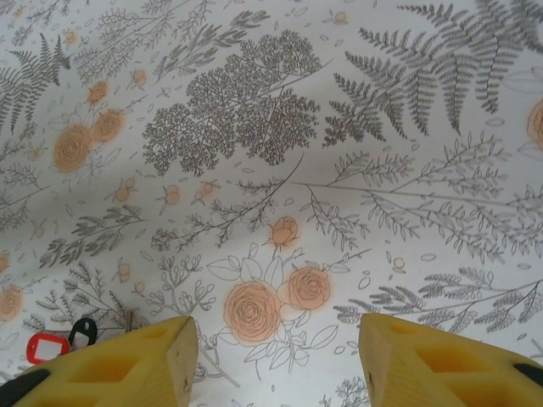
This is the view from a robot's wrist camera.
Which side would I find the red key located at x=47, y=346 on relative to my fingers, left or right? -> left
Based on the wrist camera, what up or down move of the end effector aligns it with the red key located at x=47, y=346, in mm? -> 138 millimetres down
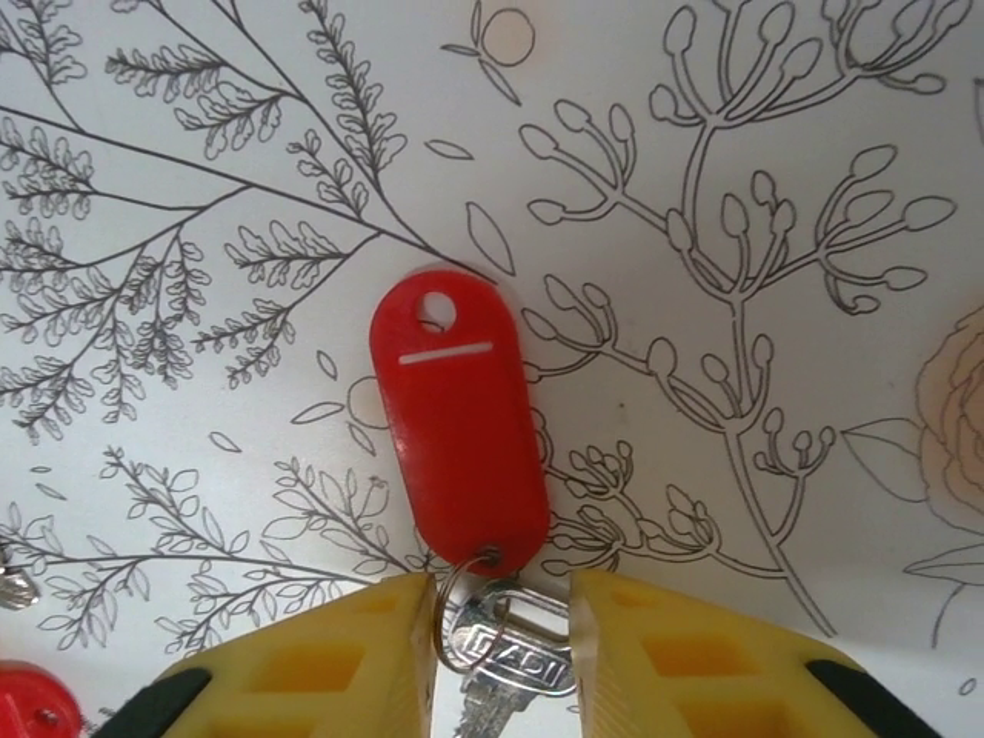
Based on the wrist camera, what up or down move of the end effector aligns it with the red tag located at x=460, y=415, in mm? -> 27 millimetres up
